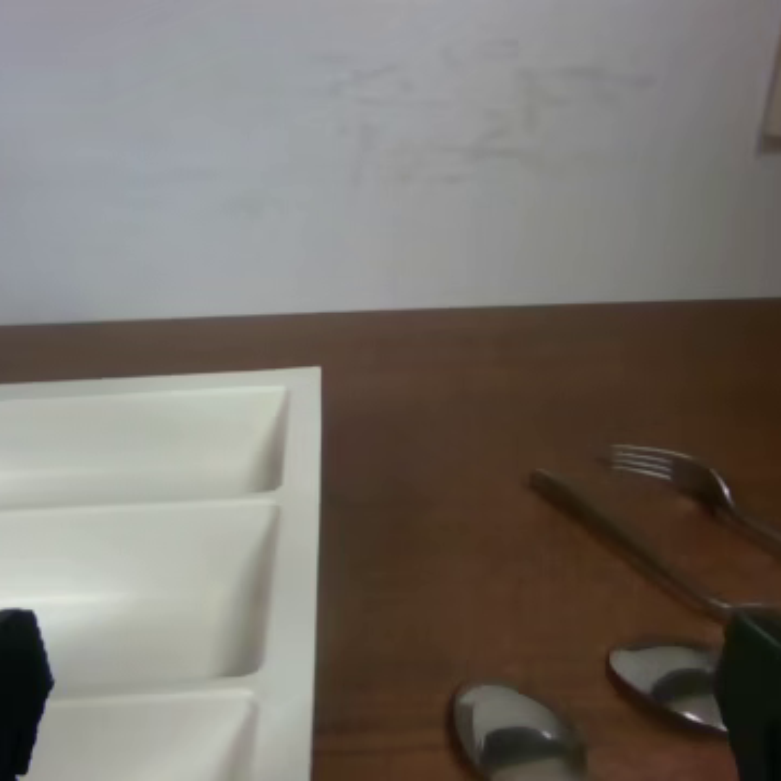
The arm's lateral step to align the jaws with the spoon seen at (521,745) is 2.2in right.
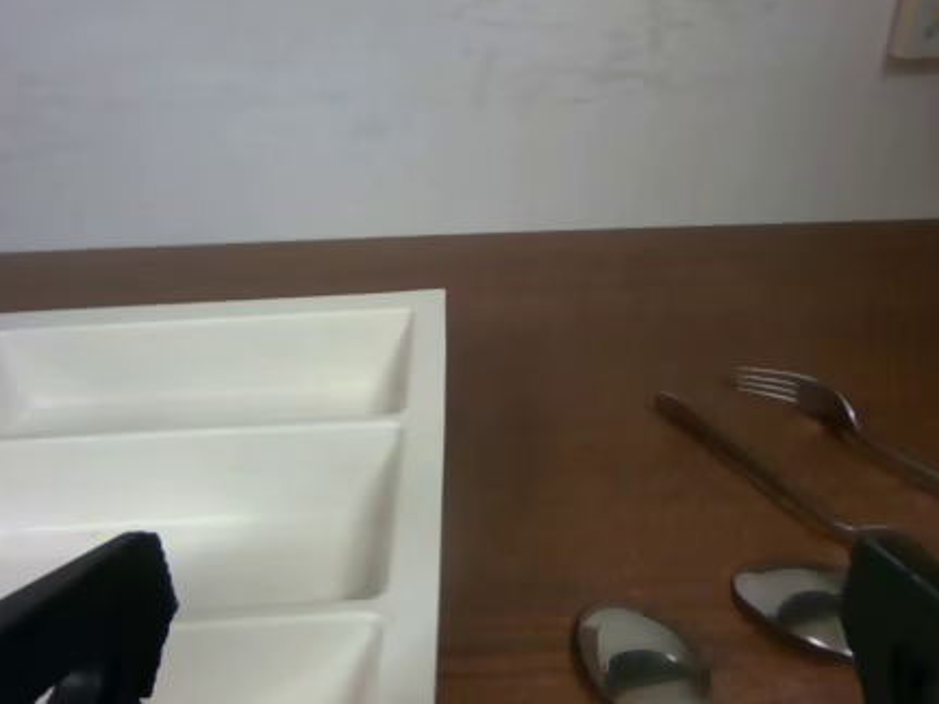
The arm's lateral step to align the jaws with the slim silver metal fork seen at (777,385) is 6.4in right.
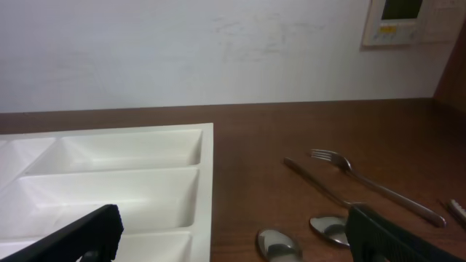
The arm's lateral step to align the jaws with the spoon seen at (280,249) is 2.2in right.
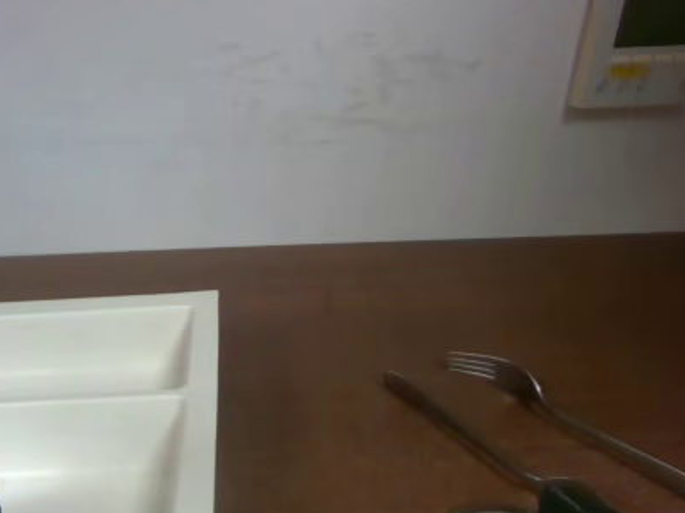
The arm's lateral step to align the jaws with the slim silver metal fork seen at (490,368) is 6.6in right.
